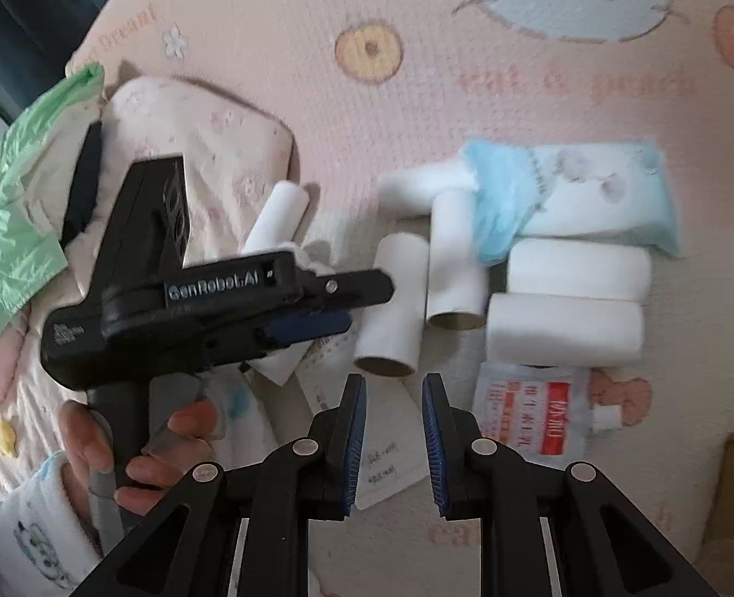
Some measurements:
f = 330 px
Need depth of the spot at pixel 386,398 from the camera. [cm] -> Along the camera's viewing axis, the spot at pixel 386,398 is 20.5 cm out.
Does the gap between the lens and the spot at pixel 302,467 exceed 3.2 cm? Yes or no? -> Yes.
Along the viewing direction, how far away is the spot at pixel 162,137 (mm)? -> The z-distance from the camera to the spot at pixel 162,137 is 235 mm.
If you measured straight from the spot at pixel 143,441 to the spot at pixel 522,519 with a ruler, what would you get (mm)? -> The actual distance between the spot at pixel 143,441 and the spot at pixel 522,519 is close to 141 mm.
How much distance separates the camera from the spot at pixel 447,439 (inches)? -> From the viewpoint of this photo, the spot at pixel 447,439 is 3.2 in away.
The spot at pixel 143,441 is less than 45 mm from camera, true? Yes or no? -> No.
